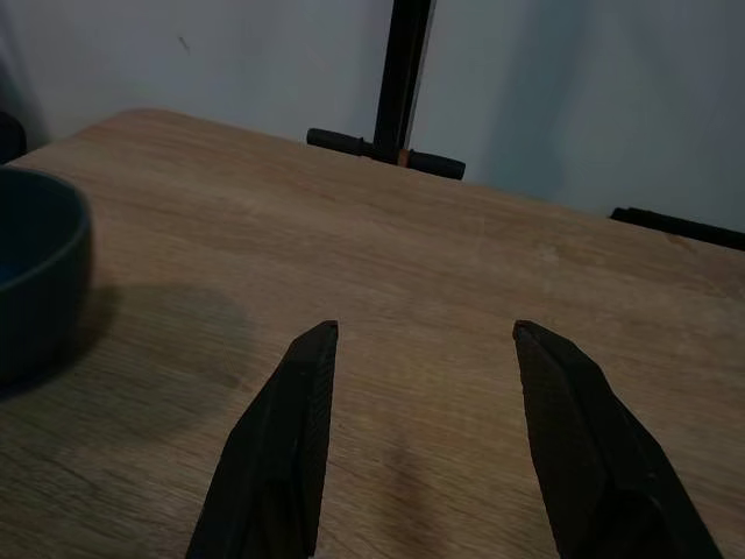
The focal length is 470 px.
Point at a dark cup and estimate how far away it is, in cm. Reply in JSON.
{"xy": [34, 280], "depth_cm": 15.4}
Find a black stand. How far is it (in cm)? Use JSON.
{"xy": [401, 83], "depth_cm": 70.9}
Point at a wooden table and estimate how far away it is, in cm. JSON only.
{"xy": [466, 267], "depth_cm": 30.1}
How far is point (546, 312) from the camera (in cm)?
27.4
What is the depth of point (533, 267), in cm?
31.2
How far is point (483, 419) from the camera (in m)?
0.205
